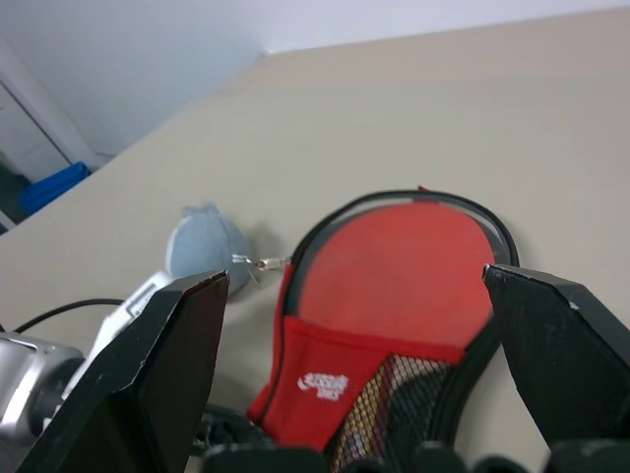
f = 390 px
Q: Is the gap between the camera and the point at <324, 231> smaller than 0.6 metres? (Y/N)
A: Y.
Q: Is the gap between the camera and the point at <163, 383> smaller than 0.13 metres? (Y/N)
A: Y.
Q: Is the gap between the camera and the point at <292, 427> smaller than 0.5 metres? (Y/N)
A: Y.
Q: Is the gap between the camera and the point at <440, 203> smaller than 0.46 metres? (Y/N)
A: Y.
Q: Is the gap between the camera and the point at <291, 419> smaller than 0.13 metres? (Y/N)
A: N.
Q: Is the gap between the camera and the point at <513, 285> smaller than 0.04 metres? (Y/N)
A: N.
